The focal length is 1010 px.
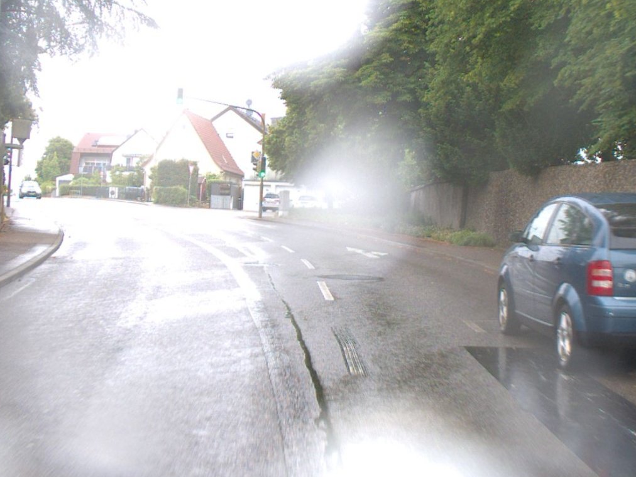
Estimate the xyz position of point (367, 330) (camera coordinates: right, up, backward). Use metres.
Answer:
(0.55, -0.96, -11.31)

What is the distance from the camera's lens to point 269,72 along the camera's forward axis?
139 feet

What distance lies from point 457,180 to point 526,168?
798cm

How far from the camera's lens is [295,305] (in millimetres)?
13498

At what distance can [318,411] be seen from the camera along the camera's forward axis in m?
7.14

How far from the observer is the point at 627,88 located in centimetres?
1894

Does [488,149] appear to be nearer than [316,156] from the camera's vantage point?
Yes

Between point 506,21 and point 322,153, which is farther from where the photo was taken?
point 322,153

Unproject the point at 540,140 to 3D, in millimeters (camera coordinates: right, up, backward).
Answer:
(5727, 2401, -25957)

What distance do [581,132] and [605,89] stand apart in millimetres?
6549

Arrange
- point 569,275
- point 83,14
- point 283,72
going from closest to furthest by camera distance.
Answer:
1. point 569,275
2. point 83,14
3. point 283,72

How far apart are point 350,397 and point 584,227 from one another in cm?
262

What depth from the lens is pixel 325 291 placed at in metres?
15.6

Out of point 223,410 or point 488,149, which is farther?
point 488,149

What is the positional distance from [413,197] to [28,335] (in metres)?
44.3

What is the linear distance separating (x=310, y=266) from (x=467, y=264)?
12.4ft

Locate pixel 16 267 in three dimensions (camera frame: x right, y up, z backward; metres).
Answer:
(-5.28, -0.48, -17.82)

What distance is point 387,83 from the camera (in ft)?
119

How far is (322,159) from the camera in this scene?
182 feet

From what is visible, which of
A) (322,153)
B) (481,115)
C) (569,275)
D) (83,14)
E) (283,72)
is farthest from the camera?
(322,153)

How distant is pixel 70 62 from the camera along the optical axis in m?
28.3

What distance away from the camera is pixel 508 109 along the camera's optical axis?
87.1 ft

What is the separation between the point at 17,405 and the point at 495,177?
27.0m
